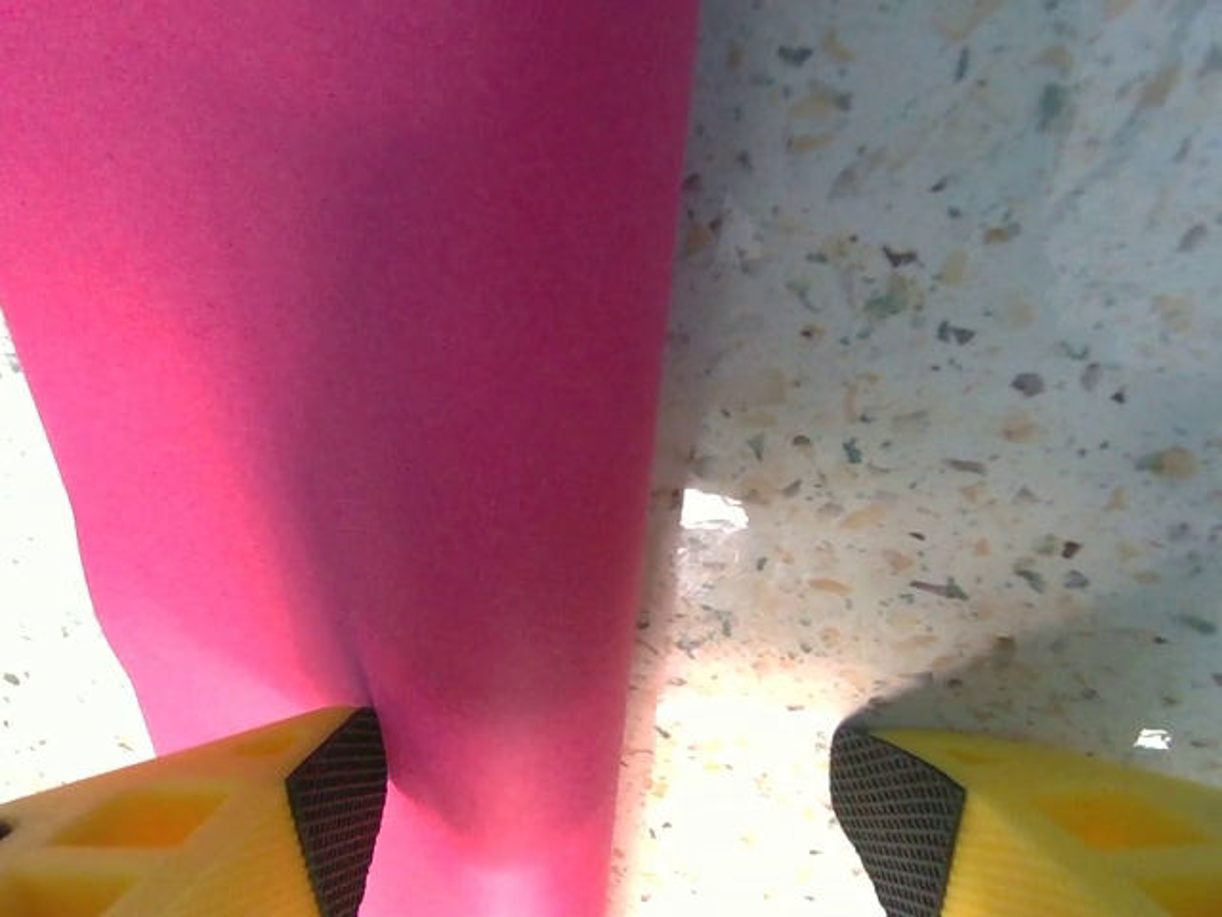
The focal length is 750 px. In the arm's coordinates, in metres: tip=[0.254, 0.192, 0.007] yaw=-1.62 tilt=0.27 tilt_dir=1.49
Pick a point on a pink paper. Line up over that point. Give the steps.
Pink paper: at (337, 253)
Where the gripper would land: (626, 740)
Error right in the picture ~ -0.027 m
Error up in the picture ~ 0.059 m
Picture right, in the arm's axes = (cos(yaw), sin(yaw)) = (cos(-1.62), sin(-1.62)) = (-0.049, -0.999)
Picture up, in the arm's axes = (-sin(yaw), cos(yaw)) = (0.999, -0.049)
Move = error right * picture right + error up * picture up = -0.027 * (-0.049, -0.999) + 0.059 * (0.999, -0.049) = (0.060, 0.024) m
Goal = tip + move = (0.254, 0.192) + (0.060, 0.024) = (0.314, 0.216) m
Length of the move = sqrt(0.060**2 + 0.024**2) = 0.065 m
Lined up already (within 0.02 m)? 0.065 >= 0.02, so no
